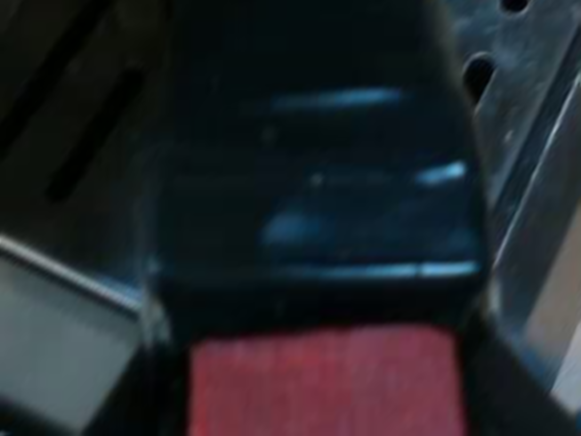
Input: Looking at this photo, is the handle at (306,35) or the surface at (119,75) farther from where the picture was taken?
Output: The surface at (119,75).
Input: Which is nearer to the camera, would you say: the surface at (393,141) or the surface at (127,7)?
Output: The surface at (393,141).
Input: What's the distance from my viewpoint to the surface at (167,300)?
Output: 8.8 centimeters.
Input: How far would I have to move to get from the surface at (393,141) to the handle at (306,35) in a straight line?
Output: 1.2 centimeters.
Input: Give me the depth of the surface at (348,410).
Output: 8.7 centimeters.
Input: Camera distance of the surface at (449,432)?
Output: 8.8 centimeters.
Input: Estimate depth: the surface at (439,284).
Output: 8.9 centimeters.
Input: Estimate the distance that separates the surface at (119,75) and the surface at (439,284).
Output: 16.9 centimeters.
